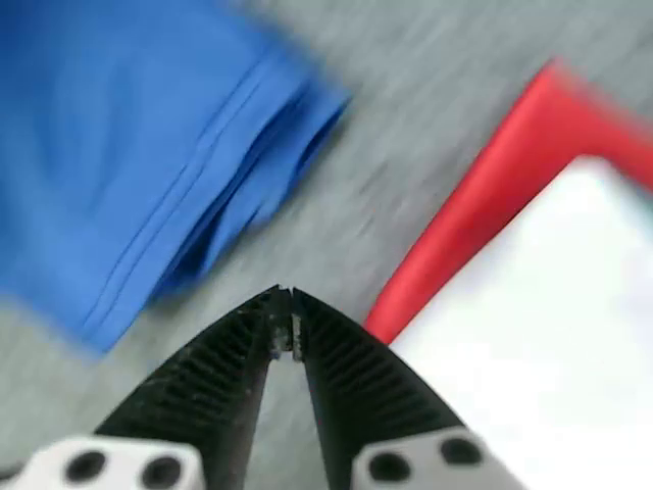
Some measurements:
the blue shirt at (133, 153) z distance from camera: 174 millimeters
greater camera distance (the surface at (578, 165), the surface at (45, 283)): the surface at (45, 283)
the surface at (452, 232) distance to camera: 191 millimeters
